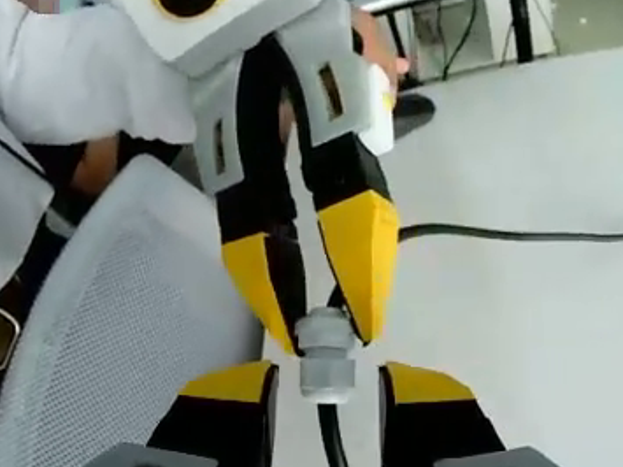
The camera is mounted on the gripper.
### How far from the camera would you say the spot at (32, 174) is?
24.7 centimetres

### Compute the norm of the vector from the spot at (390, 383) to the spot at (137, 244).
26.2 centimetres

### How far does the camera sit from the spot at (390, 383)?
9.6 centimetres

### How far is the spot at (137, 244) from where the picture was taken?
29.4 centimetres

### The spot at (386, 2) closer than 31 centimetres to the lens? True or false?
false

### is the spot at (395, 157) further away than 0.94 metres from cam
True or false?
false

